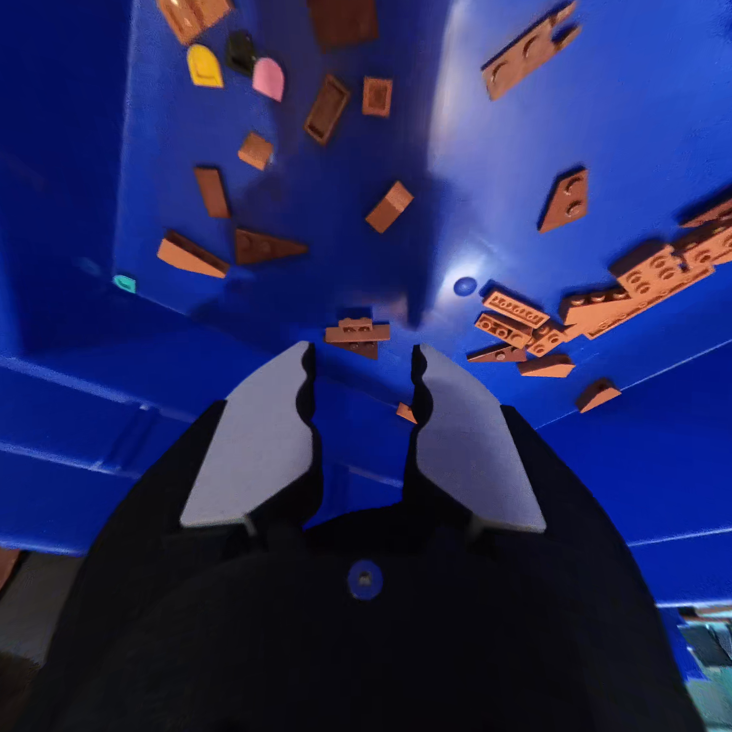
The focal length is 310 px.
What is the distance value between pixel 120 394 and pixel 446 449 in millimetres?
125

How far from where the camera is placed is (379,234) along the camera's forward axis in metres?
0.12

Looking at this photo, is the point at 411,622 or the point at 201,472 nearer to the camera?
the point at 411,622

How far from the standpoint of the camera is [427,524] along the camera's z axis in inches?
2.99

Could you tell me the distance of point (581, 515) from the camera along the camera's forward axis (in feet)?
0.21

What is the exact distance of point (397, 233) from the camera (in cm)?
11.9

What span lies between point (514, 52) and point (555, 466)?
0.11 meters

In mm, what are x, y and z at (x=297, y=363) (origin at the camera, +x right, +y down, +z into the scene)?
(-25, -1, 110)

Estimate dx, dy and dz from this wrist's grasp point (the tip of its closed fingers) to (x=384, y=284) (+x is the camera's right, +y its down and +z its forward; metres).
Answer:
(0.009, -0.028, -0.009)

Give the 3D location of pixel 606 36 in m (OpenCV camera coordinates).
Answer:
(0.062, -0.085, 0.079)

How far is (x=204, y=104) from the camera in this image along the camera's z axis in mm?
92

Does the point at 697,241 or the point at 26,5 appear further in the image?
the point at 697,241

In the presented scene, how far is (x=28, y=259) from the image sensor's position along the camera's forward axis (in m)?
0.09

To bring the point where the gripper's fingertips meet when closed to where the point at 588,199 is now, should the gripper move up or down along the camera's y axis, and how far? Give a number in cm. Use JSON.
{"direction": "up", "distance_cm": 4.9}

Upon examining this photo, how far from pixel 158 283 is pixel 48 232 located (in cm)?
4.7

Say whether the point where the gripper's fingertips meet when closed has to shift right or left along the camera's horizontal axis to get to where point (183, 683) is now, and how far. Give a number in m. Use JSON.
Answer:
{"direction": "left", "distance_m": 0.023}

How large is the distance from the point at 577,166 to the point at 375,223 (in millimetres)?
68

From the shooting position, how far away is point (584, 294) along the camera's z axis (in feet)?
0.45

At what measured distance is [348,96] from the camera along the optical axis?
87 millimetres

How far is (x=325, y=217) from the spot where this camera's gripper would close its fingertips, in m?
0.06

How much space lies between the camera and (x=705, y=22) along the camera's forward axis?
0.08m

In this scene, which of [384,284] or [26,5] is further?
[384,284]

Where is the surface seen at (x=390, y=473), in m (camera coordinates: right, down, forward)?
(0.014, 0.062, 0.176)

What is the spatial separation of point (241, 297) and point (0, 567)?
0.17 meters

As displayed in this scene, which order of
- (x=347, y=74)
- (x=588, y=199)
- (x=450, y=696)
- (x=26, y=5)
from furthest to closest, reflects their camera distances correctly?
(x=588, y=199), (x=347, y=74), (x=26, y=5), (x=450, y=696)

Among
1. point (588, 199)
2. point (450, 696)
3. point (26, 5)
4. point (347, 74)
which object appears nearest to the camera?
point (450, 696)

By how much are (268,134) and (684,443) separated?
8.92 inches
